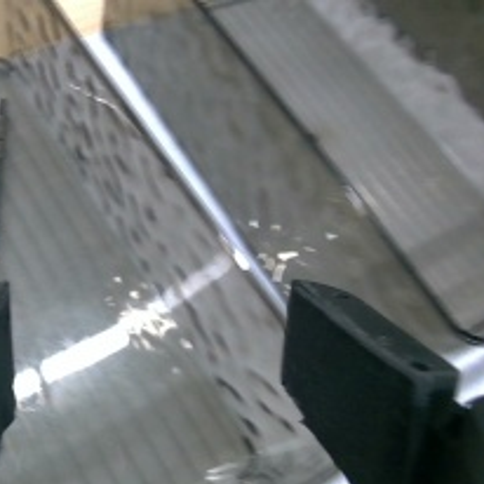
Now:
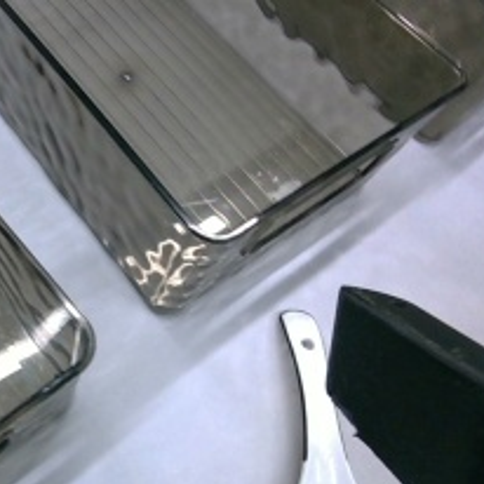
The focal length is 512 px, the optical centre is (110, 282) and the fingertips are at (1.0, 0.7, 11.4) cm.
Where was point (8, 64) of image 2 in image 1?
[229, 124]
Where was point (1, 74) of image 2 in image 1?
[213, 130]
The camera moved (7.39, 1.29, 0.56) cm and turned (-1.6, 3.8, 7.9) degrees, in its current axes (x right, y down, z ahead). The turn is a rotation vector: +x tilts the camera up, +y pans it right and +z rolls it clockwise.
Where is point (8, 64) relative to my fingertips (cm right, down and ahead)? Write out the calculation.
Same point in image 1: (229, 124)
Lens distortion: small
Corrected for the turn = (229, 124) rotated by (1.6, -3.8, -7.9) degrees = (171, 98)
Shift in x = 171 - 8 = 163 px
Pixels from centre = 171 - 110 = 61 px
Depth = (focal length * move right - pixels from centre * move ahead) / shift = (512 * 7.39 - 61 * 0.56) / 163 = (3783.68 - 34.16) / 163 = 3749.52 / 163 = 23.0 cm
Right of the camera = (x - centre x) * depth / focal length = (8 - 110) * 23.0 / 512 = -4.6 cm
Down from the camera = (y - centre y) * depth / focal length = (64 - 282) * 23.0 / 512 = -9.8 cm
From the fingertips = (right, down, depth) - fingertips = (-4.6, -9.8, 23.0) - (1.0, 0.7, 11.4) = (-5.6, -10.5, 11.6) cm
Between the fingers? no
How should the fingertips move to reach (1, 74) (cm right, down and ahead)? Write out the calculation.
Same point in image 1: (213, 130)
Lens distortion: small
Corrected for the turn = (213, 130) rotated by (1.6, -3.8, -7.9) degrees = (156, 105)
Shift in x = 156 - 1 = 155 px
Pixels from centre = 156 - 110 = 46 px
Depth = (focal length * move right - pixels from centre * move ahead) / shift = (512 * 7.39 - 46 * 0.56) / 155 = (3783.68 - 25.76) / 155 = 3757.92 / 155 = 24.2 cm
Right of the camera = (x - centre x) * depth / focal length = (1 - 110) * 24.2 / 512 = -5.2 cm
Down from the camera = (y - centre y) * depth / focal length = (74 - 282) * 24.2 / 512 = -9.8 cm
From the fingertips = (right, down, depth) - fingertips = (-5.2, -9.8, 24.2) - (1.0, 0.7, 11.4) = (-6.2, -10.5, 12.8) cm
Between the fingers? no
